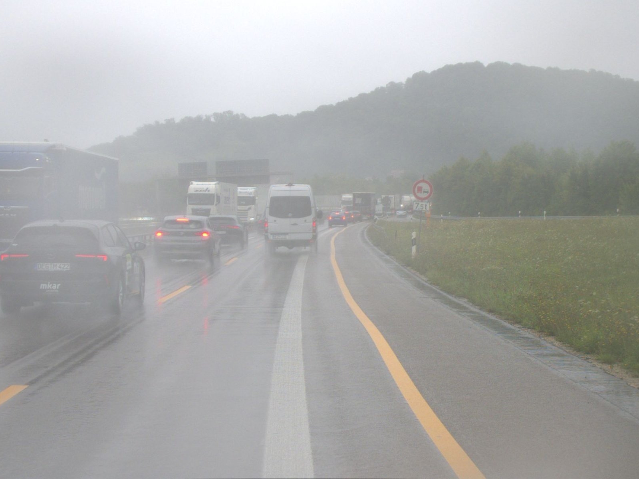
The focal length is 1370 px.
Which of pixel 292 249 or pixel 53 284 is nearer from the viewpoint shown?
pixel 53 284

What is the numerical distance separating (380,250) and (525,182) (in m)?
5.57

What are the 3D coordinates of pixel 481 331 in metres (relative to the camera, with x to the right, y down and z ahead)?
(5.65, 3.18, 47.96)

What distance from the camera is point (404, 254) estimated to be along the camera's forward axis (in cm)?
4821

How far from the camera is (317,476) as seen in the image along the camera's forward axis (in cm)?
799

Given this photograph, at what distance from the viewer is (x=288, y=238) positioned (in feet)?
165

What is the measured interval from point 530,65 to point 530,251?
252 inches

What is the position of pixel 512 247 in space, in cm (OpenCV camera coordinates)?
(668, 27, 4761)

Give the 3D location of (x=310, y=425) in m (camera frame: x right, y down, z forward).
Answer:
(-0.06, 1.33, 9.86)

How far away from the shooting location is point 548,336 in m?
18.7

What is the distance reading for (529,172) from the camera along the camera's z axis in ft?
156

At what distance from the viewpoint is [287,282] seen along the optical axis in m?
50.3

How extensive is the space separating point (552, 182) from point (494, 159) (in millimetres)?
2151

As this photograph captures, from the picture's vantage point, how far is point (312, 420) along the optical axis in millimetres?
10090

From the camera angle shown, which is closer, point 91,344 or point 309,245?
point 91,344

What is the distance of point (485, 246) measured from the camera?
47842 millimetres

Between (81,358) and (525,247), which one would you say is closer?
(81,358)

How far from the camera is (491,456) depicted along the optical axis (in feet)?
28.2

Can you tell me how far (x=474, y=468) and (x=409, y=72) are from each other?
40347 millimetres

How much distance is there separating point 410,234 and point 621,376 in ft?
113

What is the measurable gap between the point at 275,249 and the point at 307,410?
37.7m
